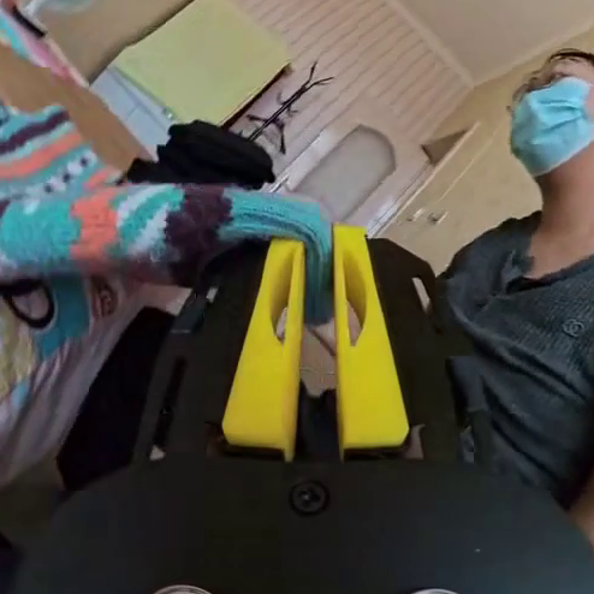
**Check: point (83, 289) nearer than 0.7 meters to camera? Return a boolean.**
true

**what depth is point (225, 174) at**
1.54 meters

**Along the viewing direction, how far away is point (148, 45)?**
2.59 meters

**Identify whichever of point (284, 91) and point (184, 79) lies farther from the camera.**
point (284, 91)

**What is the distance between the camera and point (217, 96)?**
2.92 meters

